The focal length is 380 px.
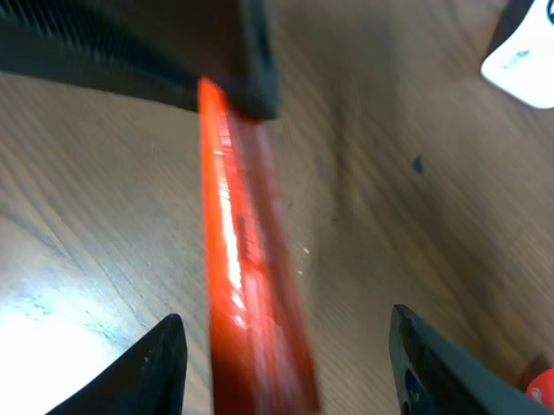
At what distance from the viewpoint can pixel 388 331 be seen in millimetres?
302

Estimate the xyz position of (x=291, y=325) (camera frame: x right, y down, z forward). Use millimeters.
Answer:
(3, 28, 88)

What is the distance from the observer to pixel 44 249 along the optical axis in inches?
10.32

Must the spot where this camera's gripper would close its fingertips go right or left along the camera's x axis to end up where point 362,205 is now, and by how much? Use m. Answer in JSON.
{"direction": "right", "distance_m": 0.072}

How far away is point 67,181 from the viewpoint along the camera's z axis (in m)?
0.273

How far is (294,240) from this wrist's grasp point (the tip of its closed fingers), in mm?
204

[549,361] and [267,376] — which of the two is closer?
[267,376]

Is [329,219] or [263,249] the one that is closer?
[263,249]

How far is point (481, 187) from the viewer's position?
1.130 feet

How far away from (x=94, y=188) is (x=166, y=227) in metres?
0.060

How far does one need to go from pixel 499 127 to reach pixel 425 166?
96mm

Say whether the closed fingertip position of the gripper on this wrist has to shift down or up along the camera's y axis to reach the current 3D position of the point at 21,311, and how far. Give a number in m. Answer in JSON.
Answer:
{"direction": "down", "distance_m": 0.036}

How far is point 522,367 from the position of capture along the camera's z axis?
1.052 ft

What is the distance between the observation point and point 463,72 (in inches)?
14.33

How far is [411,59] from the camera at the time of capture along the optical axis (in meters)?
0.354

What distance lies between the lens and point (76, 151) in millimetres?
277

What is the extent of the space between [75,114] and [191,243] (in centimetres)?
13.1

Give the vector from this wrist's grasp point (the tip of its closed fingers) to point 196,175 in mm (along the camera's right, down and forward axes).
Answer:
(-63, -59, 197)

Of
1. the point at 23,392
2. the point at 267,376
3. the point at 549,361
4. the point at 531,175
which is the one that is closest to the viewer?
the point at 267,376

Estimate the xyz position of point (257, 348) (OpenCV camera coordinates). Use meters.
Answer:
(-0.004, 0.030, 0.080)

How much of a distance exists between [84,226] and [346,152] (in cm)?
21.4

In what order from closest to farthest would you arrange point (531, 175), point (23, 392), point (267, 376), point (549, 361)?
point (267, 376) < point (23, 392) < point (549, 361) < point (531, 175)

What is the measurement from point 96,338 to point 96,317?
0.014 metres

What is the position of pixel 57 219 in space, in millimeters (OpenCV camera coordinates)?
(-157, 9, 267)

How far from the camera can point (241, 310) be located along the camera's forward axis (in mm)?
80

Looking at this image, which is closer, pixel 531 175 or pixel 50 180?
pixel 50 180

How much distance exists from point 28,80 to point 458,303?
388 mm
